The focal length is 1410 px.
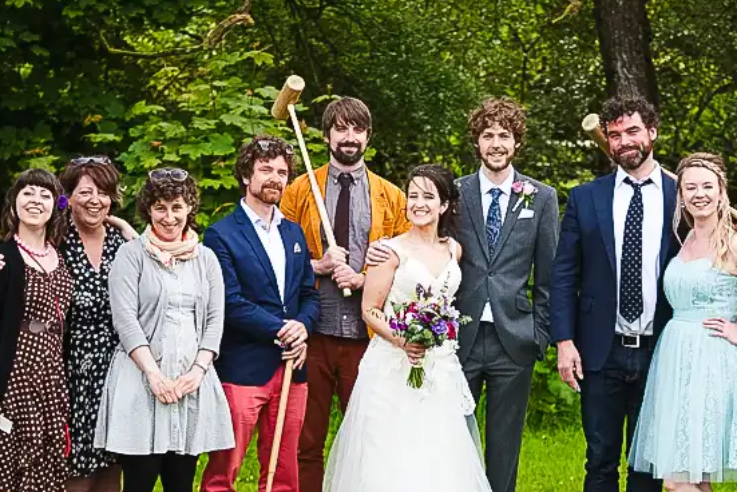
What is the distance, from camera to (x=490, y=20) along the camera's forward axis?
53.4 feet

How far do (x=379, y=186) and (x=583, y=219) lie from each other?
1171mm

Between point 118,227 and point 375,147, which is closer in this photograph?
point 118,227

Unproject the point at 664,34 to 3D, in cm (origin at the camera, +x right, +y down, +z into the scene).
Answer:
(313, -225, 1478)

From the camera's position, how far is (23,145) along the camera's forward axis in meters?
11.2

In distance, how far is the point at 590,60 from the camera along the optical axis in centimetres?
1555

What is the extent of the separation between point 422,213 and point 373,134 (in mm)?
6847

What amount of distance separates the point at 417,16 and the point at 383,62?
86cm

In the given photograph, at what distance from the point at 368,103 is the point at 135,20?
2.97 meters

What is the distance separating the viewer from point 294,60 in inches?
530

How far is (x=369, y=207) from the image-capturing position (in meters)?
7.07

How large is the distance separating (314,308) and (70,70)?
17.2 feet

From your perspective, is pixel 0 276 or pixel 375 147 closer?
pixel 0 276

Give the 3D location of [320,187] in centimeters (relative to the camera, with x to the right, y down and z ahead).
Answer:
(-24, -29, 714)

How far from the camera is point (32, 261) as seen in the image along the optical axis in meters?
6.12

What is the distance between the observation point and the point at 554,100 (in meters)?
15.4

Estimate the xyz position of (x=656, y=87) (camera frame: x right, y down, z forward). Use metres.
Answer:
(2.58, -1.42, 12.52)

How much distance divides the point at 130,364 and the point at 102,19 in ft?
18.6

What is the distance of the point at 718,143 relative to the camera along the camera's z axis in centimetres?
1477

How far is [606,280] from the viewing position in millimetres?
6339

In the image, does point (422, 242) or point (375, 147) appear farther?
point (375, 147)
